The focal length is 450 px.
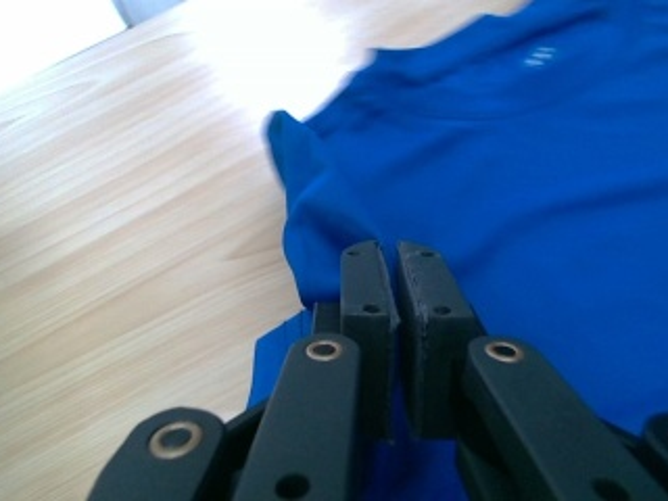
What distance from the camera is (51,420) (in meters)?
0.165

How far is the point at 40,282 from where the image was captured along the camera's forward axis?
0.201 metres

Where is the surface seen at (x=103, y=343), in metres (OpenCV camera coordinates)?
(-0.089, 0.036, 0.177)

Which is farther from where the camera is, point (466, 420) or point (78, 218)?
point (78, 218)

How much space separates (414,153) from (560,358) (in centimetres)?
9.8

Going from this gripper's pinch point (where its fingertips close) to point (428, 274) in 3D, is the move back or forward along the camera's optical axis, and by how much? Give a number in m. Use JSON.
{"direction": "back", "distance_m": 0.017}

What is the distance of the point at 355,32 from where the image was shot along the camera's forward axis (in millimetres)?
246

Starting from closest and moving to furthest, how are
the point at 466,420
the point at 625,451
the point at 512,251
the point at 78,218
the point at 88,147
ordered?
the point at 625,451 → the point at 466,420 → the point at 512,251 → the point at 78,218 → the point at 88,147

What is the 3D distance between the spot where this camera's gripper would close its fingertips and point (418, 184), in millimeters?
79

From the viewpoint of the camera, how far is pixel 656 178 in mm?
160

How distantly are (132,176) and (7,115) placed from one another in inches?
4.82

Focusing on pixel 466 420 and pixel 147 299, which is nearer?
pixel 466 420

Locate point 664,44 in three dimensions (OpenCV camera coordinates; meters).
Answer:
(0.144, -0.090, 0.191)

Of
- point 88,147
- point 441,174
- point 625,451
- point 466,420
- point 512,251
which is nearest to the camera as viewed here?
point 625,451

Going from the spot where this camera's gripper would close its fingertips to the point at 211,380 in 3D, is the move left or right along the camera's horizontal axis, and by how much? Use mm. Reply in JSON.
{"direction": "left", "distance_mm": 56}

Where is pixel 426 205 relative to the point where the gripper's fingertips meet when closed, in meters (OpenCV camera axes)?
(0.022, -0.024, 0.063)

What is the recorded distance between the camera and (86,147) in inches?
9.63

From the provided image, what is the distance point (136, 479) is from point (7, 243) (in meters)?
0.217

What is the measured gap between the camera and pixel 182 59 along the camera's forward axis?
27.0 centimetres

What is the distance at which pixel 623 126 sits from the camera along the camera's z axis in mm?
175

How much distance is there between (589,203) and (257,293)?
0.416 ft

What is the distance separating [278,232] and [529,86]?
0.415ft

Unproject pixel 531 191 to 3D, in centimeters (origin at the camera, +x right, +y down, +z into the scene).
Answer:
(7.5, -2.2, 16.8)

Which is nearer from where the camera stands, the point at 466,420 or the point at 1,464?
the point at 466,420

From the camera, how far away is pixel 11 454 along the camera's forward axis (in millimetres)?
161

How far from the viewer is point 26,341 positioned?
0.611 feet

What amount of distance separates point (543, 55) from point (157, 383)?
0.214 meters
